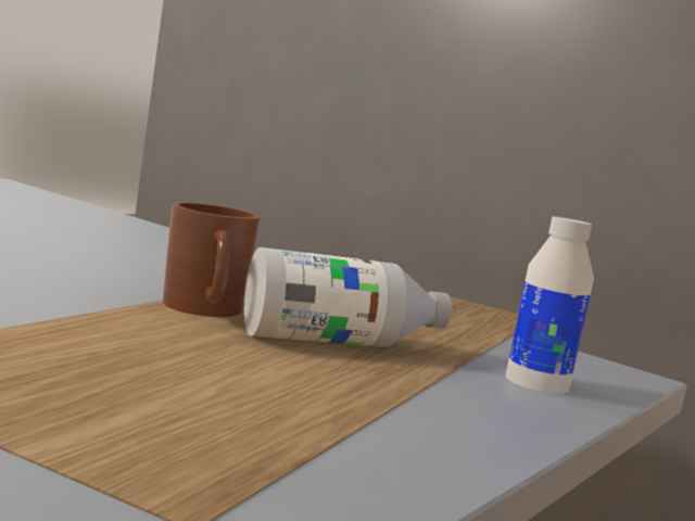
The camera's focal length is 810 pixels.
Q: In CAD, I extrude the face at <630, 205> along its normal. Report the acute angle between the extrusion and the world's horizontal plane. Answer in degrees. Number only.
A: 0
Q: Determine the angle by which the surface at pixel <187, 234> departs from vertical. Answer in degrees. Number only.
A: 1
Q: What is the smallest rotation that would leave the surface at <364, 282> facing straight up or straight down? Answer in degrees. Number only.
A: 51
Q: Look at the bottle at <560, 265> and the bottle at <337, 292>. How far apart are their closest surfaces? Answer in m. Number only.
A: 0.053
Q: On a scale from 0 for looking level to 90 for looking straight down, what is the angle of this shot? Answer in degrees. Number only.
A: 9
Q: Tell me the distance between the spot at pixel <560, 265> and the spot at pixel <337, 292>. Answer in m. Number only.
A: 0.168
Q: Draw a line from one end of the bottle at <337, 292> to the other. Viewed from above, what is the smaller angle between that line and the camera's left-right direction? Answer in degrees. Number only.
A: 18
